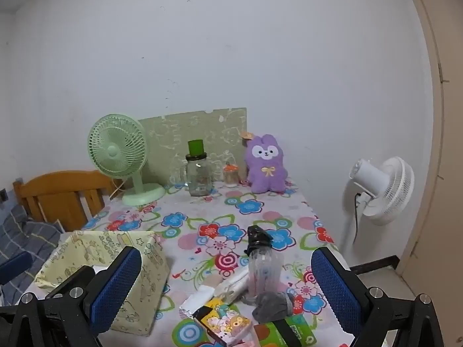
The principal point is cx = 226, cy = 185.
Q1. Taking the camera as the origin, where is the purple plush bunny? Express it as x, y, z in centimeters along x right, y down, z forward.
A1. [12.8, -11.4, 68.3]

